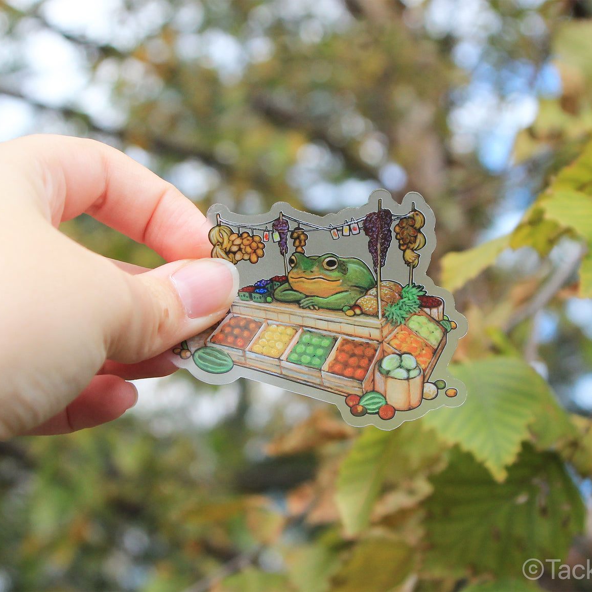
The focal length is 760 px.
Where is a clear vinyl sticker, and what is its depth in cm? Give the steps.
Pixel: (335, 311)
Edges: (213, 255), (456, 341)
Apparent size = sqrt((456 - 213)**2 + (341 - 255)**2) = 258 px
Physical size ~ 6.8 cm
Depth = focal length * physical size / apparent size = 760 * 6.8 / 258 = 20.0 cm
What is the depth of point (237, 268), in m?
0.200
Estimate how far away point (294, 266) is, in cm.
20.1
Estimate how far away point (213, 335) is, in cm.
19.9
